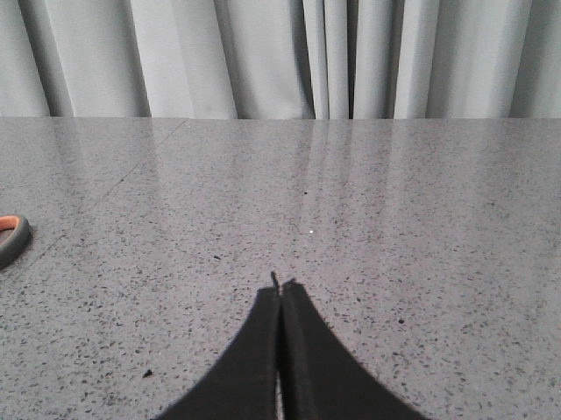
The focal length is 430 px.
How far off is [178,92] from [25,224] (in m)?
0.338

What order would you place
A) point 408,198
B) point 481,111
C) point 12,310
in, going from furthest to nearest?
1. point 481,111
2. point 408,198
3. point 12,310

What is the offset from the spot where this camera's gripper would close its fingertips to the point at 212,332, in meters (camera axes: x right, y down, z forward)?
(-0.039, 0.039, 0.112)

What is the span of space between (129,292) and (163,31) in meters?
0.426

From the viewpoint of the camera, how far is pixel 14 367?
0.693ft

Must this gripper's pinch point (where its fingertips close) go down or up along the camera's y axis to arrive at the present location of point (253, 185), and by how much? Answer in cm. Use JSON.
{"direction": "up", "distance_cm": 4.7}

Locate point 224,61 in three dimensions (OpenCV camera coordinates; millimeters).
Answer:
(-83, -195, 603)

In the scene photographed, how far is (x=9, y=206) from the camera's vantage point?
14.70 inches

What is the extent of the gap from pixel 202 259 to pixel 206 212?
7.1 centimetres

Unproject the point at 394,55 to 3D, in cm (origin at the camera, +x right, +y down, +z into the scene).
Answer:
(15.4, -20.2, 59.9)

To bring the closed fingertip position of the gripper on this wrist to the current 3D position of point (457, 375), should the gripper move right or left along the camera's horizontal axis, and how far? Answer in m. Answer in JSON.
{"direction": "right", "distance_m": 0.079}

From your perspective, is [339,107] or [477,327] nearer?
[477,327]

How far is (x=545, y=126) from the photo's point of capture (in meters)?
0.544

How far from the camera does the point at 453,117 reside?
0.641 m

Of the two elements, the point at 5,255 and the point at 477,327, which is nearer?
the point at 477,327

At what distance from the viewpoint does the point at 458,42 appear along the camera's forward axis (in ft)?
1.927

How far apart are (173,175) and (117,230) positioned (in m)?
0.112

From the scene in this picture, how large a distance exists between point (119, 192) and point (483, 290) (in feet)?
1.013

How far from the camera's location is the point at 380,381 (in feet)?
0.654

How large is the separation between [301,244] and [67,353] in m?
0.157

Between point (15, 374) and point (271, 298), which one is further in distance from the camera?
point (15, 374)

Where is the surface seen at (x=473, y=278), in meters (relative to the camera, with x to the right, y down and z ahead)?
(0.117, 0.048, 0.266)

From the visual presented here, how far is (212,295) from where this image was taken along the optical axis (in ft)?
0.843

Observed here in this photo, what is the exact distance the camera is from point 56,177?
0.431 m

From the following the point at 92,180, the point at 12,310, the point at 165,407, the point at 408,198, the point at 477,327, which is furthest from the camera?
the point at 92,180

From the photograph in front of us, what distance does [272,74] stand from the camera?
62.3cm

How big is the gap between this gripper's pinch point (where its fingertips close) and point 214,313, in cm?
13.5
